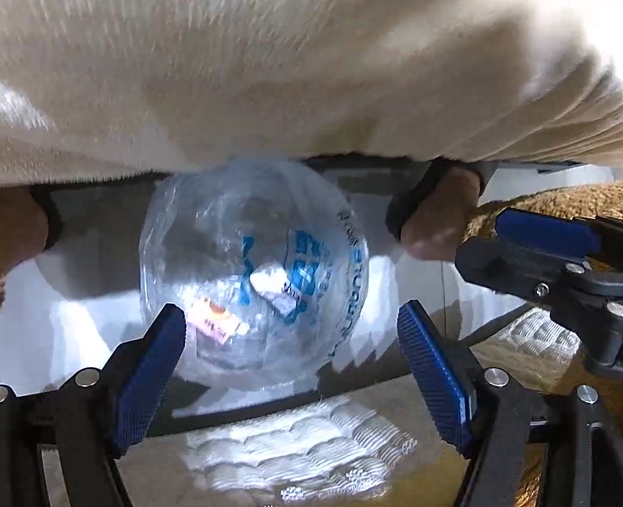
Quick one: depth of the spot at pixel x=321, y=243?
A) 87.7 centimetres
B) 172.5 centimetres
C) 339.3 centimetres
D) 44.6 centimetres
D
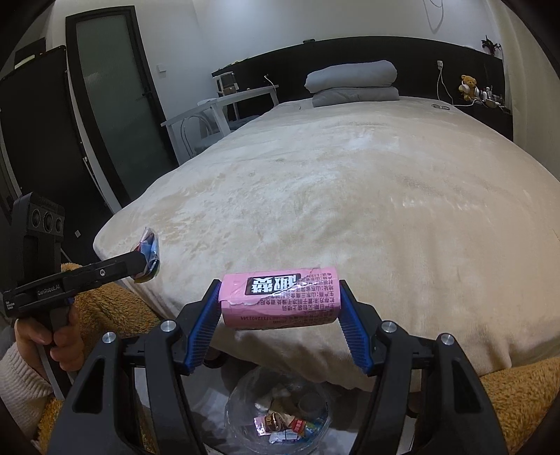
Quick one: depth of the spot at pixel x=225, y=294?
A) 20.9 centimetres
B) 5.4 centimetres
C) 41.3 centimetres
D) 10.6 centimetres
D
